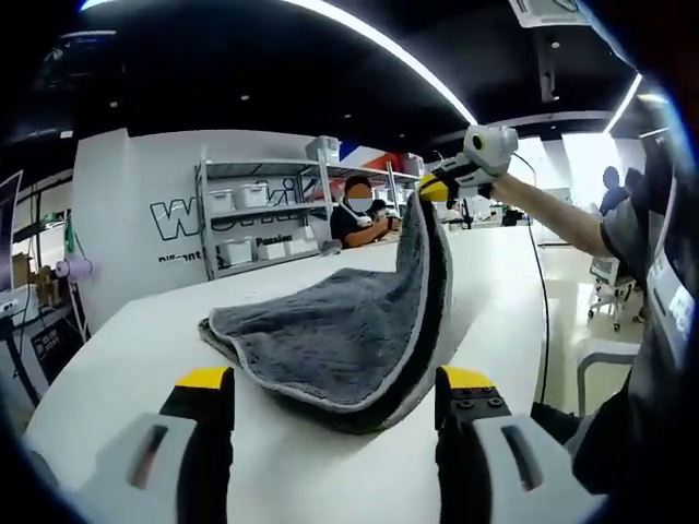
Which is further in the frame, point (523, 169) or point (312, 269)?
point (523, 169)

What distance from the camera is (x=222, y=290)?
2.342 ft

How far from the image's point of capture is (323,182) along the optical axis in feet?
10.170

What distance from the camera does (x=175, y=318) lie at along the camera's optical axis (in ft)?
1.425

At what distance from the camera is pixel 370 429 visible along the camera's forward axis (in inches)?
4.65

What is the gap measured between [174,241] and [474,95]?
554.9cm

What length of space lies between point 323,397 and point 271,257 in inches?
107.06

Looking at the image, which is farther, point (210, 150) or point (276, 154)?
point (276, 154)

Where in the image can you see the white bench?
[142, 349]

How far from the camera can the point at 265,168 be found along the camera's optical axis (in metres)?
2.864

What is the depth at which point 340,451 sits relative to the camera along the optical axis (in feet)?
0.341

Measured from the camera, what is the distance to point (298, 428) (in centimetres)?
12.7

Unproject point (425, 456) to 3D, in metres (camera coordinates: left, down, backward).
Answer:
(-0.045, 0.105, -0.088)

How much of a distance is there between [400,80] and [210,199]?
3.259m

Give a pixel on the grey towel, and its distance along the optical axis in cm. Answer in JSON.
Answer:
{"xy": [339, 338], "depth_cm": 22.3}

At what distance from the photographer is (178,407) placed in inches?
2.23

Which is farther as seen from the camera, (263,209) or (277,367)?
(263,209)

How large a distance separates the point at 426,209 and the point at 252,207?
92.33 inches

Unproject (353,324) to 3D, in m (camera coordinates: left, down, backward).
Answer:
(-0.010, 0.064, -0.244)
